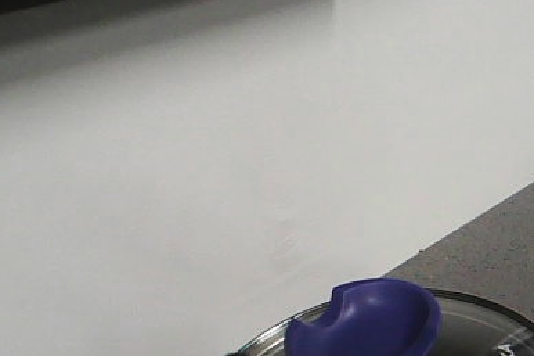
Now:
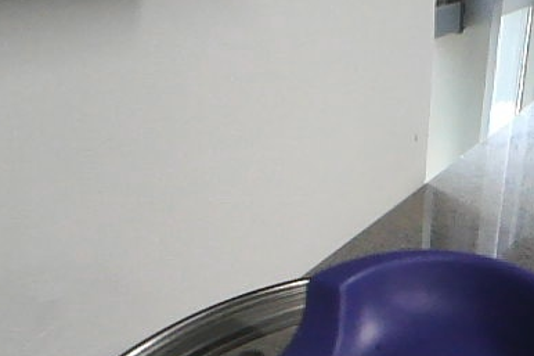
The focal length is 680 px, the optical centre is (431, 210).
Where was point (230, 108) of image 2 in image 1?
[411, 78]
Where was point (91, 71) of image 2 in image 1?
[303, 62]
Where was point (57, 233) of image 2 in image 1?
[288, 174]
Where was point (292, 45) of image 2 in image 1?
[464, 19]
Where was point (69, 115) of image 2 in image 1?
[290, 94]
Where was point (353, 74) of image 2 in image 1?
[528, 35]
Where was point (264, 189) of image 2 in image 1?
[446, 139]
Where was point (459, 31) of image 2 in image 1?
out of view
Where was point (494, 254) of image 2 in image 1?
out of view
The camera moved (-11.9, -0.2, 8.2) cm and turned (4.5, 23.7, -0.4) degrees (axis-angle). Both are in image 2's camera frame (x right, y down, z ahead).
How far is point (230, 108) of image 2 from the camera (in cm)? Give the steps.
Match in image 1: (411, 78)
Lens distortion: small
Corrected for the turn = (411, 78) rotated by (-4.5, -23.7, 0.4) degrees = (111, 121)
Shift in x = 111 - 230 = -119 px
Pixels from centre = 111 - 431 = -320 px
Depth = (focal length * move right - pixels from centre * move ahead) / shift = (680 * (-11.9) - (-320) * 8.2) / (-119) = (-8092 - (-2624)) / (-119) = -5468 / (-119) = 45.9 cm
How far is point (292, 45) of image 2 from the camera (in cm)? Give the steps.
Match in image 1: (464, 19)
Lens distortion: small
Corrected for the turn = (464, 19) rotated by (-4.5, -23.7, 0.4) degrees = (174, 65)
Shift in x = 174 - 292 = -118 px
Pixels from centre = 174 - 431 = -257 px
Depth = (focal length * move right - pixels from centre * move ahead) / shift = (680 * (-11.9) - (-257) * 8.2) / (-118) = (-8092 - (-2107.4)) / (-118) = -5984.6 / (-118) = 50.7 cm
